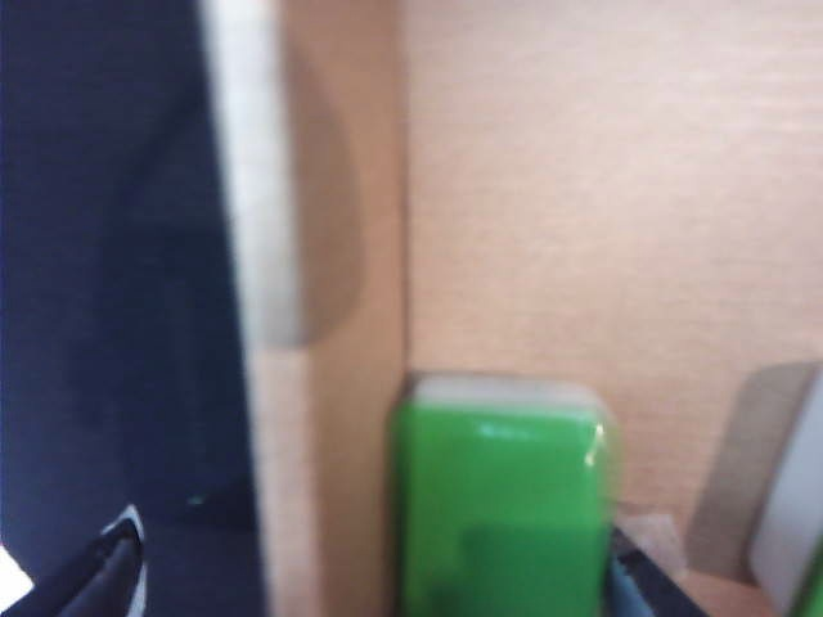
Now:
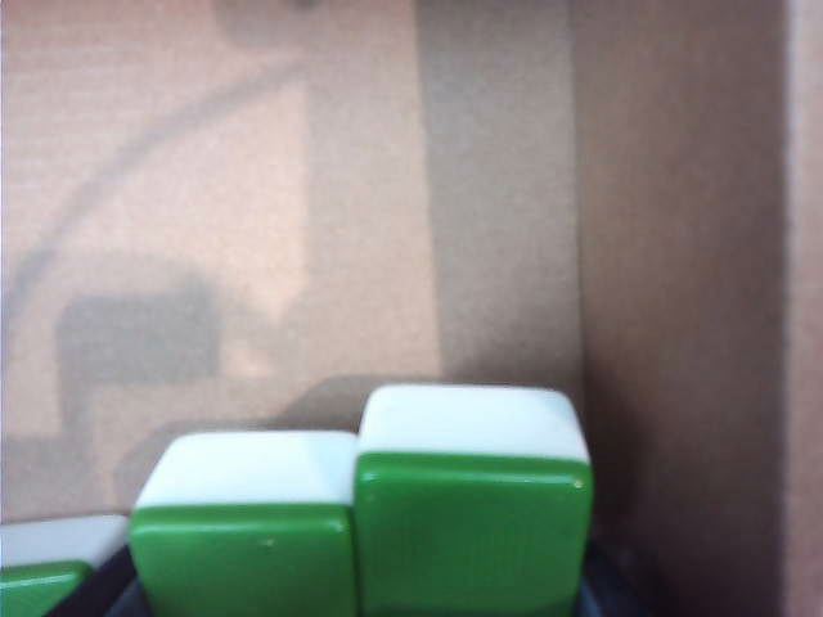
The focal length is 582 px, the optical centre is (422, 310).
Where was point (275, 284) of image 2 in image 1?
out of view
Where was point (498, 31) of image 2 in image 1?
out of view
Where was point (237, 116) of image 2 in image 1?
out of view
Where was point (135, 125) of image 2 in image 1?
out of view
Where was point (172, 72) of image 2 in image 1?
out of view
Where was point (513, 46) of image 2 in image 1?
out of view
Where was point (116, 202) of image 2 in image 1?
out of view
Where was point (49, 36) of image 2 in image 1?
out of view
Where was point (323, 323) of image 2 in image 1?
out of view
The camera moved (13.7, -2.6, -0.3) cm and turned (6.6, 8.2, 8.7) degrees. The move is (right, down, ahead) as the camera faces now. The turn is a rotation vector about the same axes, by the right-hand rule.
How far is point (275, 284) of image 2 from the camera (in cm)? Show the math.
In image 1: out of view, so can't triangulate
Depth by eye ≈ 11.0 cm
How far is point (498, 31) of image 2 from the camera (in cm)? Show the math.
In image 1: out of view, so can't triangulate
Depth by eye ≈ 10.5 cm
